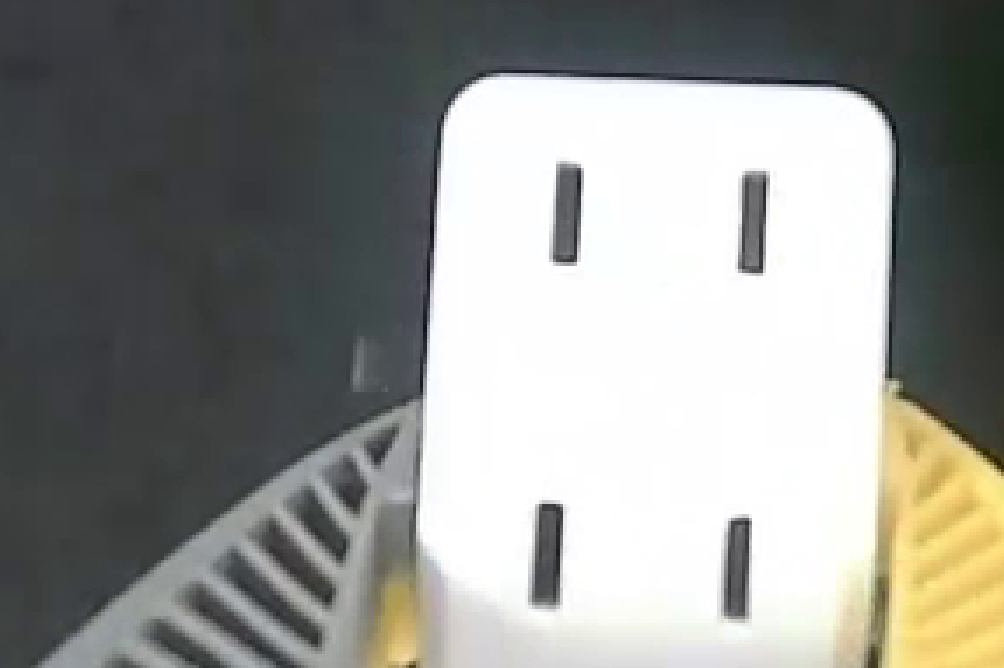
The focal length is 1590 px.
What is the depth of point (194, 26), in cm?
14.3
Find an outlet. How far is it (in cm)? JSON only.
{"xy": [662, 257], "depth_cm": 10.7}
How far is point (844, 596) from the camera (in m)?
0.11
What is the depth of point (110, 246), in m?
0.15
